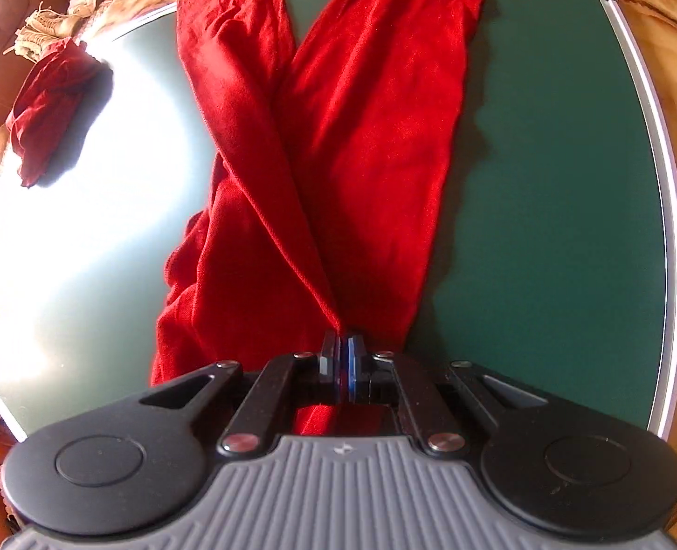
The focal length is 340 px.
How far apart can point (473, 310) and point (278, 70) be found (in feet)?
0.721

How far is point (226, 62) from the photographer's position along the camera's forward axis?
19.4 cm

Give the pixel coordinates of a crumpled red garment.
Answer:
(49, 109)

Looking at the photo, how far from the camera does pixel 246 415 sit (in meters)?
0.067

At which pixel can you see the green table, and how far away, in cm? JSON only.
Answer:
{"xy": [552, 207], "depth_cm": 17.0}

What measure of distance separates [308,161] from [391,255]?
0.264ft

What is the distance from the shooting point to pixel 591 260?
0.159 meters

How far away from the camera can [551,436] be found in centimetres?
5.4

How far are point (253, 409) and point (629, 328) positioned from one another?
201 mm

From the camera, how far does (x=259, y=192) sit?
6.54 inches

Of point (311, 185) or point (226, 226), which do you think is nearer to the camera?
point (226, 226)

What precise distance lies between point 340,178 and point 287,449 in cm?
17.5

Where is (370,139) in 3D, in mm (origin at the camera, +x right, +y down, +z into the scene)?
(20, -84, 205)

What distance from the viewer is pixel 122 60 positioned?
13.44 inches

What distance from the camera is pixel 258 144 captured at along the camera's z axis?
0.175 metres

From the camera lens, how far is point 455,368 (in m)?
0.088

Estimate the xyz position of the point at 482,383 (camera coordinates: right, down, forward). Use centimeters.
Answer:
(3.8, 2.9, 8.3)

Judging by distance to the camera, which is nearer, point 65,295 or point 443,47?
point 443,47

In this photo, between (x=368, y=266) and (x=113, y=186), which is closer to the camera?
(x=368, y=266)
